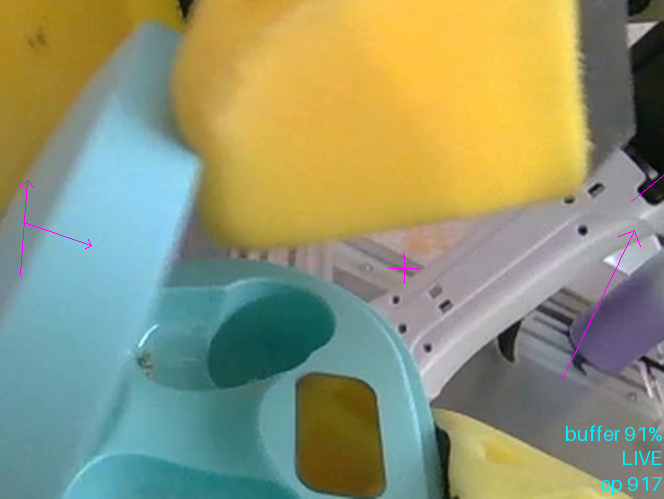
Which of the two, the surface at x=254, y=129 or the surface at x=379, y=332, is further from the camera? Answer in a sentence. The farther one is the surface at x=379, y=332.
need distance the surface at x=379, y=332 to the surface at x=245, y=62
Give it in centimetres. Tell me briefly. Close to 4.7 centimetres.
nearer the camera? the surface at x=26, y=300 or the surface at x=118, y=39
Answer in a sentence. It's the surface at x=26, y=300.
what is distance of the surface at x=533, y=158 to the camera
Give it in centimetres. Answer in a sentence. The camera is 7.4 centimetres from the surface at x=533, y=158.
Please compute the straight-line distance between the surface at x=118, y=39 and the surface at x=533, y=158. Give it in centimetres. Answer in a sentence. It comes to 6.0 centimetres.
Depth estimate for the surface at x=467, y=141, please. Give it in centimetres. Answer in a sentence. That's 7.0 centimetres.
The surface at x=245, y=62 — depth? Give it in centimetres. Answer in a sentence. I'd estimate 5.8 centimetres.
